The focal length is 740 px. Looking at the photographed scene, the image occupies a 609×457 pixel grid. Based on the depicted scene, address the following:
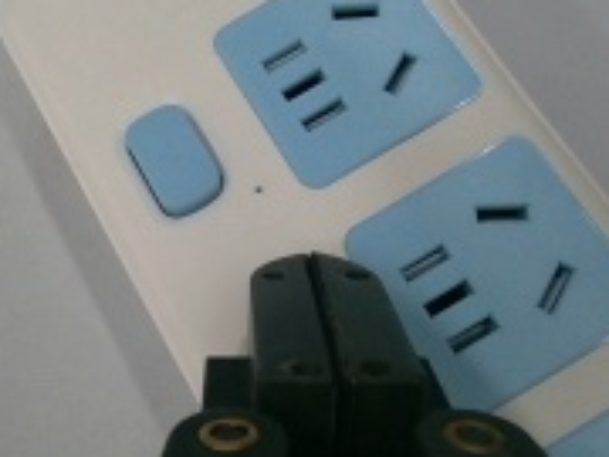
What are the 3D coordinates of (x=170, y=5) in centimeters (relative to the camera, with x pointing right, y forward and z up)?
(-2.4, 12.9, 3.9)

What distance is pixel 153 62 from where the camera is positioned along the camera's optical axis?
126 mm

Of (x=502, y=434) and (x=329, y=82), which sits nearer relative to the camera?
(x=502, y=434)

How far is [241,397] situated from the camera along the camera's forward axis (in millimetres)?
80

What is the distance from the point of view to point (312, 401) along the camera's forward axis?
71 millimetres

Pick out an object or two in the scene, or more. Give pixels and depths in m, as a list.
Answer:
- small blue switch [174, 160]: 0.119 m

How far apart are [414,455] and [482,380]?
0.04 m

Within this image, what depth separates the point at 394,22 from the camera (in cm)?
12.6

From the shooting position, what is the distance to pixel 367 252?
115 mm

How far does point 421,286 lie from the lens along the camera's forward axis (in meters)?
0.11

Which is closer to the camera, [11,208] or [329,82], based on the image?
[329,82]

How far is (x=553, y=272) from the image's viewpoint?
11.3 cm

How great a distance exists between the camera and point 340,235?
0.12m

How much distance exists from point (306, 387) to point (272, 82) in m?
0.07

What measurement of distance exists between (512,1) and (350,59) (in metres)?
0.05

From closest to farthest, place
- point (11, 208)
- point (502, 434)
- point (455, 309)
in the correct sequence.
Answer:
point (502, 434), point (455, 309), point (11, 208)

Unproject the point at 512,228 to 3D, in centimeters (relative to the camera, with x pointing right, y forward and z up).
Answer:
(3.1, 11.6, 0.0)
